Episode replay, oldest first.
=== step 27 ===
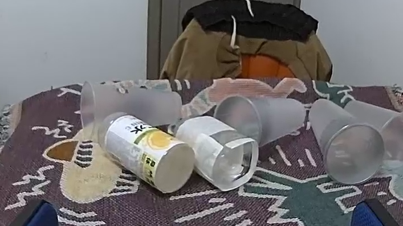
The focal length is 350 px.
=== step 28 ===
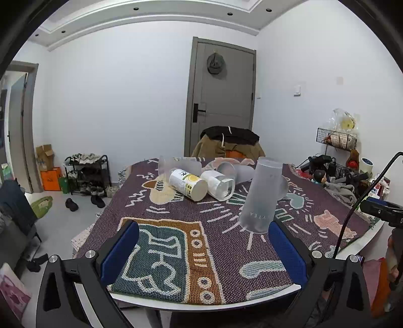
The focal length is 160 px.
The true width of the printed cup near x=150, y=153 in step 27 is 2.4 in.
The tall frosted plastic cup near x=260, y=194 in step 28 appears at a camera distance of 11.6 in.
